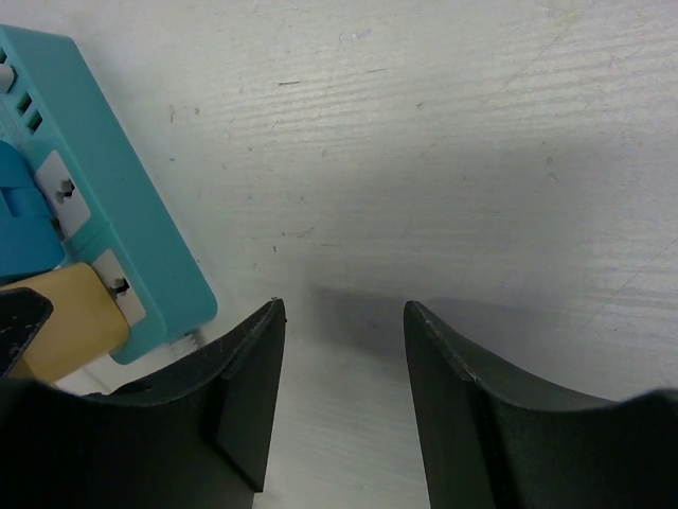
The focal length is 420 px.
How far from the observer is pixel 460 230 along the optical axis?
0.464 feet

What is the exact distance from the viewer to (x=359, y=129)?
148 mm

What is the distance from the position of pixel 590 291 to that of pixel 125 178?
0.192 m

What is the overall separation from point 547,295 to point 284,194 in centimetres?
10.3

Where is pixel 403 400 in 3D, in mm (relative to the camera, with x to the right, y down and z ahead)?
(22, 56, 167)

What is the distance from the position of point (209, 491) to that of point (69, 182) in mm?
164

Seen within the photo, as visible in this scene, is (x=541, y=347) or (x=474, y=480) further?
(x=541, y=347)

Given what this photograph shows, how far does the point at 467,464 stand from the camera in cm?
7.1

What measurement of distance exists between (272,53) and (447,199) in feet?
0.281

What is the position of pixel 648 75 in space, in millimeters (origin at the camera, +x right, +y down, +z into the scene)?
(80, -49, 110)

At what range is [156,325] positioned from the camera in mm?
176

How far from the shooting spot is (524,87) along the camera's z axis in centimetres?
12.3

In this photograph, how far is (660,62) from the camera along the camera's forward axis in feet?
0.355

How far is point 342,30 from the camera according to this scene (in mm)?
142

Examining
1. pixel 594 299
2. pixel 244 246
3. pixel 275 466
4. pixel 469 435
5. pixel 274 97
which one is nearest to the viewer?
pixel 469 435

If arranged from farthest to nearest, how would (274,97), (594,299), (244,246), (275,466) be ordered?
(275,466) → (244,246) → (274,97) → (594,299)

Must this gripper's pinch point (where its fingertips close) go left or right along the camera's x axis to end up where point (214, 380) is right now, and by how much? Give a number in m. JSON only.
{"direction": "left", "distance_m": 0.024}

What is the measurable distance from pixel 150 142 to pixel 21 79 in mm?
55

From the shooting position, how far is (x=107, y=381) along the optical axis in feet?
0.846

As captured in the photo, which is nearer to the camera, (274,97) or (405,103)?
(405,103)

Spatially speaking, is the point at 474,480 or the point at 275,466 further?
the point at 275,466

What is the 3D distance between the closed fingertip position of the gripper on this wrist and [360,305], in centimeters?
1.7

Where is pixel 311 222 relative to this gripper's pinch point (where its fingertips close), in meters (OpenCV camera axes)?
(-0.013, -0.033, 0.016)

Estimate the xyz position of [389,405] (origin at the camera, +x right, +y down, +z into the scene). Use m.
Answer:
(0.017, 0.059, 0.171)

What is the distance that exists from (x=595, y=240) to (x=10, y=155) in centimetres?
23.3

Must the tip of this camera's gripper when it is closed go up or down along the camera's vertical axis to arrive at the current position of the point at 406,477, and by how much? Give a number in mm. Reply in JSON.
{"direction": "down", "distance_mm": 74}

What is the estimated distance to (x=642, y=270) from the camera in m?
0.121
